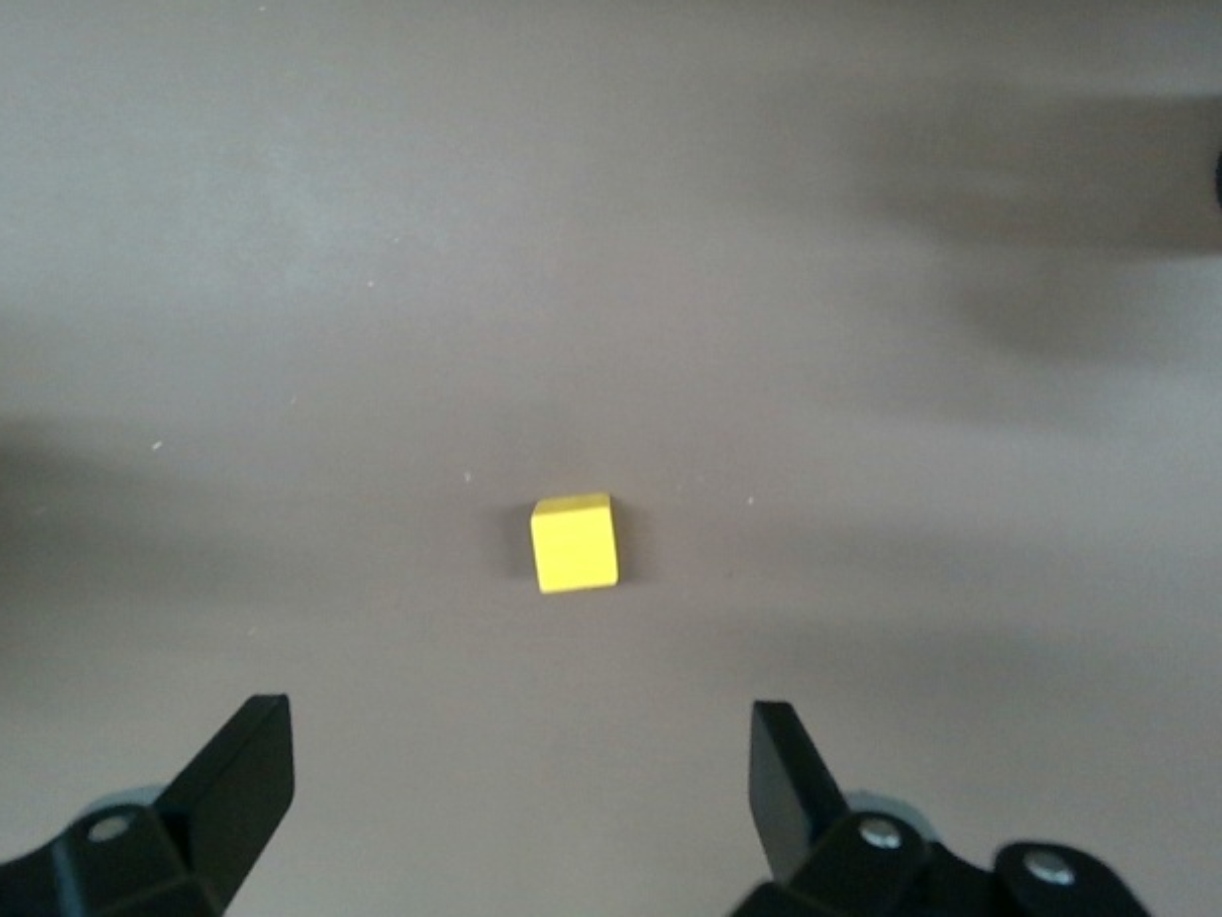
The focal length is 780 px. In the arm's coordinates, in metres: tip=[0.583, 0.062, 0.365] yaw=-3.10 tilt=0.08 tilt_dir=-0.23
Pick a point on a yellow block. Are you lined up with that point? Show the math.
Yellow block: at (572, 534)
Where the gripper would land: (600, 472)
Offset right in the picture ≈ -0.015 m
Offset up in the picture ≈ -0.031 m
Picture right, in the arm's axes = (cos(yaw), sin(yaw)) = (cos(-3.10), sin(-3.10)) = (-0.999, -0.042)
Picture up, in the arm's axes = (-sin(yaw), cos(yaw)) = (0.042, -0.999)
Move = offset right · picture right + offset up · picture up = -0.015 · (-0.999, -0.042) + (-0.031) · (0.042, -0.999) = (0.014, 0.032) m
Target = tip + move = (0.583, 0.062) + (0.014, 0.032) = (0.597, 0.094) m
Distance to move = √(0.014² + 0.032²) = 0.035 m
Lined up (within 0.02 m)? 0.035 ≥ 0.02, so no
